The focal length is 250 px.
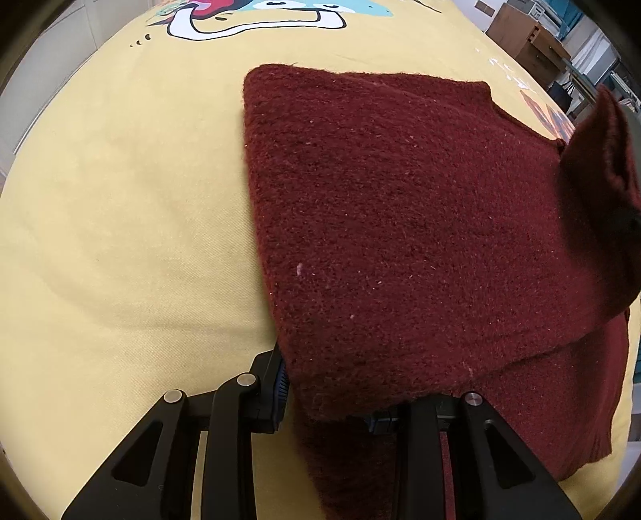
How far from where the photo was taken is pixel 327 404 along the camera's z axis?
0.225 feet

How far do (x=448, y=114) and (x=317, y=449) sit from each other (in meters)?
0.174

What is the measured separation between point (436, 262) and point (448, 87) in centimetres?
12.5

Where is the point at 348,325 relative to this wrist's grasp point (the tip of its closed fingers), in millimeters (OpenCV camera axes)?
(8, -18, -58)

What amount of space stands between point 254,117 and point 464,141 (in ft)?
0.340

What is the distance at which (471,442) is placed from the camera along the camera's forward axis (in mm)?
45

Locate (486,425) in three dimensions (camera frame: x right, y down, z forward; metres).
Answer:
(0.048, 0.046, 0.050)

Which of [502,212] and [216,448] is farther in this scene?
[502,212]

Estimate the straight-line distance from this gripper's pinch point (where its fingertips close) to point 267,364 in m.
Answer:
0.058

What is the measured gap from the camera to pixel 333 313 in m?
0.073

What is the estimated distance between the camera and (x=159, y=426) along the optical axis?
0.050 meters

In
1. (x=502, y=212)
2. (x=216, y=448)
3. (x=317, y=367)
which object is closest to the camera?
(x=216, y=448)

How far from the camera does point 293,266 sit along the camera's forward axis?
3.00 inches

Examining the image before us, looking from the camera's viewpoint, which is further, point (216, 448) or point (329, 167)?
point (329, 167)

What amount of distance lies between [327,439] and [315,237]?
7.5 cm

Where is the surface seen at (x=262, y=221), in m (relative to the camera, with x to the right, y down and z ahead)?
(-0.020, -0.016, 0.079)

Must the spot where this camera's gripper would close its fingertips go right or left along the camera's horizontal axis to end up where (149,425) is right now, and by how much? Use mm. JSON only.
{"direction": "left", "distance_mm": 50}

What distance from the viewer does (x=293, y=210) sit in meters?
0.079

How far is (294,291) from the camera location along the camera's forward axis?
7.5 cm

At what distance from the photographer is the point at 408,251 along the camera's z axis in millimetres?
84

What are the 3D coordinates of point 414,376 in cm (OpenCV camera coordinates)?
(2.9, 3.3, 6.9)

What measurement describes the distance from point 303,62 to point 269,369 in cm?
17.8

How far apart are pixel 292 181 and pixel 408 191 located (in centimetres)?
4.5

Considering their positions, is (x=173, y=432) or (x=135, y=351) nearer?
(x=173, y=432)

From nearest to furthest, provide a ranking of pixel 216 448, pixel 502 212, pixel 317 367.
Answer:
pixel 216 448
pixel 317 367
pixel 502 212

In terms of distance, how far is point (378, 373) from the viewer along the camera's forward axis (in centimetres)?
6.9

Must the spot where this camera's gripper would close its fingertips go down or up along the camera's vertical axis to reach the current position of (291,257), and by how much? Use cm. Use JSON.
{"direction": "up", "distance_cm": 3.9}
